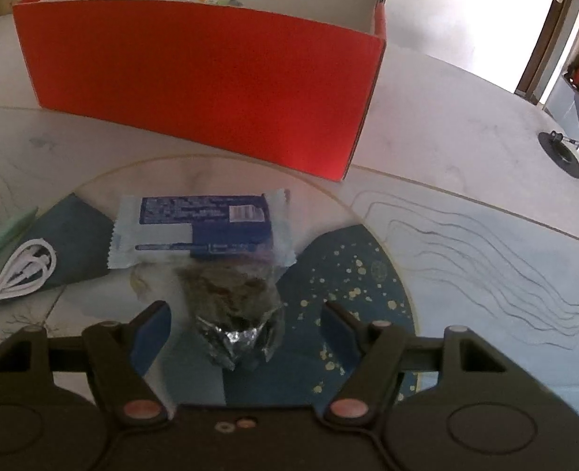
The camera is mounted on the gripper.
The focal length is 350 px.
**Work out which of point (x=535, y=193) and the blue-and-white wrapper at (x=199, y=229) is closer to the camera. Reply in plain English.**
In the depth comparison of point (x=535, y=193) and the blue-and-white wrapper at (x=199, y=229), the closer one is the blue-and-white wrapper at (x=199, y=229).

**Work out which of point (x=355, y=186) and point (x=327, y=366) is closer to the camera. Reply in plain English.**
In the depth comparison of point (x=355, y=186) and point (x=327, y=366), the closer one is point (x=327, y=366).

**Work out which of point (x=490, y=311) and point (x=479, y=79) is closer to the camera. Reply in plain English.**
In the depth comparison of point (x=490, y=311) and point (x=479, y=79), the closer one is point (x=490, y=311).

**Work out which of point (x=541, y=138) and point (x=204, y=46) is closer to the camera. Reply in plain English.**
In the depth comparison of point (x=541, y=138) and point (x=204, y=46), the closer one is point (x=204, y=46).

